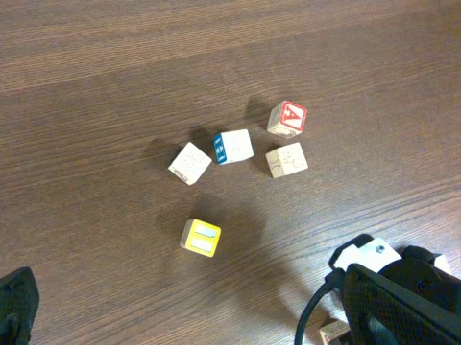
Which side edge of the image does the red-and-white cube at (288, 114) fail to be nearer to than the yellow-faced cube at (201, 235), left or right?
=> left
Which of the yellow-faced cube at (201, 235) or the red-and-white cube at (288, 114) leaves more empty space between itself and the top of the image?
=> the yellow-faced cube
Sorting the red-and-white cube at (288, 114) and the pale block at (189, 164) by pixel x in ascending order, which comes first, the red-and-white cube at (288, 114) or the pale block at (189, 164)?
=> the pale block
